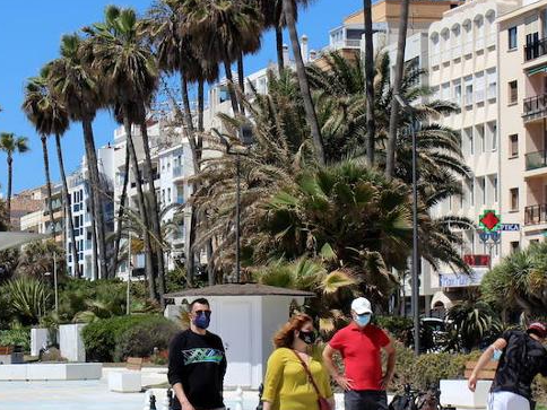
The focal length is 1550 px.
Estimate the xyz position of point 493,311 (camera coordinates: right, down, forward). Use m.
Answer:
(6.69, 3.24, 47.50)

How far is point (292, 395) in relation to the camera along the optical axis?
1280 cm

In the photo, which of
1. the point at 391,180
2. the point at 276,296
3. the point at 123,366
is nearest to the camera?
the point at 276,296

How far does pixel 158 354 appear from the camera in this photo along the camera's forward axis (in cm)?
5503

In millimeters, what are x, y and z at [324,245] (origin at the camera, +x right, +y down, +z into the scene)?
(1276, 1014, 38649)

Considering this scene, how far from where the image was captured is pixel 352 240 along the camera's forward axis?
39.3m

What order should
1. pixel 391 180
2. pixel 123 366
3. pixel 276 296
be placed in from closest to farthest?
pixel 276 296 < pixel 391 180 < pixel 123 366

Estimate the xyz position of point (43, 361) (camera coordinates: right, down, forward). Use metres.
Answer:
(-9.55, 6.53, 63.94)

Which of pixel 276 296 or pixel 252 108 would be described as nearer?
pixel 276 296

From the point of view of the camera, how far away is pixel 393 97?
4967 cm

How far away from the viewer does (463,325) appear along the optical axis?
4415 centimetres

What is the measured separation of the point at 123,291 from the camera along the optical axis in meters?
75.5

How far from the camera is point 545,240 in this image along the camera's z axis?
5166 cm

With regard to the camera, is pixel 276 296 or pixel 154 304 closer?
pixel 276 296

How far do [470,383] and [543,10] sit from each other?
60.8 meters

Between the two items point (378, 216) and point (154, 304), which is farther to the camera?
point (154, 304)

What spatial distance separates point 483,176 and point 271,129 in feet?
69.6

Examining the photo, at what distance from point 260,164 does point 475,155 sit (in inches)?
1093

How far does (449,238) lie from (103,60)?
29415 mm

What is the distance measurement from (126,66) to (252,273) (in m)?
34.5

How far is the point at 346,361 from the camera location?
15.0 m

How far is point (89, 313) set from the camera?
6716 centimetres

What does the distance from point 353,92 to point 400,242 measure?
22.1m
